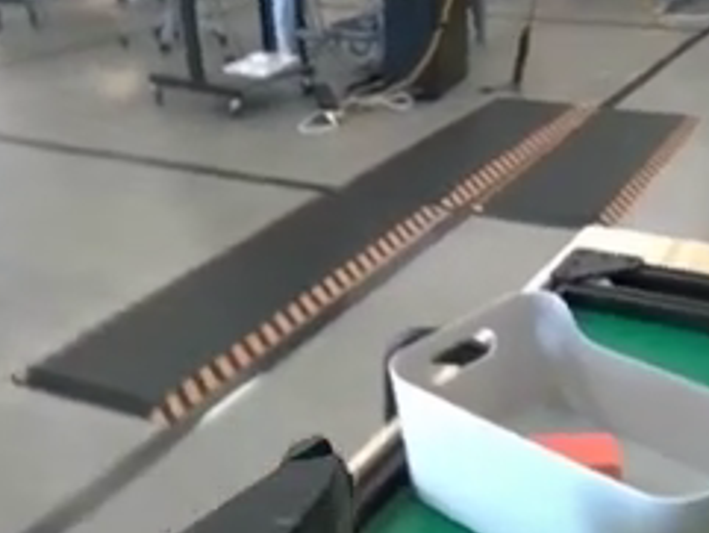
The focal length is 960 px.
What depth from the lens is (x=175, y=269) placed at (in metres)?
2.936

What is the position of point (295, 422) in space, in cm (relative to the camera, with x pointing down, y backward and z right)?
(34.8, -213.1, -12.6)

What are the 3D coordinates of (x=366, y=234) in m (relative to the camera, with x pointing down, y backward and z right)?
(-0.100, -3.055, 0.045)

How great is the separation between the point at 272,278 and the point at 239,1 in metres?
2.719

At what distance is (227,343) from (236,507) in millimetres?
2421

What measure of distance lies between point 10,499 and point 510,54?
3.611 meters

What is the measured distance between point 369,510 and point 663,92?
405.9 cm

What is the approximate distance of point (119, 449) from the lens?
210.7cm

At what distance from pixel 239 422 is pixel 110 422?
299mm

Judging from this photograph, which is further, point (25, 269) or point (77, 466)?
point (25, 269)

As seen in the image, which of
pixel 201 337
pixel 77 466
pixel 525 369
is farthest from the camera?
pixel 201 337

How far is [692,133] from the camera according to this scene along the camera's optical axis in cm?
369.0

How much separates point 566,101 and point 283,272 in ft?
6.328

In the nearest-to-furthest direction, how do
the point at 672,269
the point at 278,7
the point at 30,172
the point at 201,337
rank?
the point at 672,269 → the point at 201,337 → the point at 30,172 → the point at 278,7

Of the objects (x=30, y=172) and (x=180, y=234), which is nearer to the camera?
(x=180, y=234)

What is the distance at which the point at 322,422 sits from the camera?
6.960 ft

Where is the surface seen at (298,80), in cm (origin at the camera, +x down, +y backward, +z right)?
(-87.9, -466.3, -25.3)

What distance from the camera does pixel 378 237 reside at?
3023 mm

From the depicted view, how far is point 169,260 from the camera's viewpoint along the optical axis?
9.797 ft

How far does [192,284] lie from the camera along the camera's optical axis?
9.239ft

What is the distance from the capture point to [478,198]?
324.3cm

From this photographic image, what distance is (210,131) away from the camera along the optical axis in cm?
415.8
